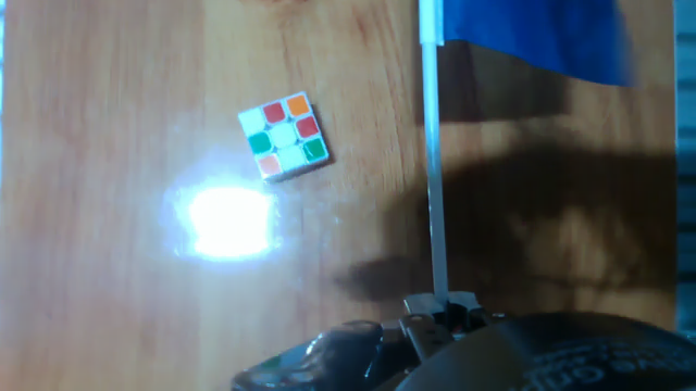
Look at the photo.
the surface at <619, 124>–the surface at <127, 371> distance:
491 mm.
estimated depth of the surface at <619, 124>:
466 mm.
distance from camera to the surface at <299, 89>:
437 mm.
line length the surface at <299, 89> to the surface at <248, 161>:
78 mm.
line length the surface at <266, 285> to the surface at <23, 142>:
235 mm.
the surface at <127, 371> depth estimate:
413 mm.
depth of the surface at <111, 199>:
417 mm.
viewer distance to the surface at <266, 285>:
429 mm.
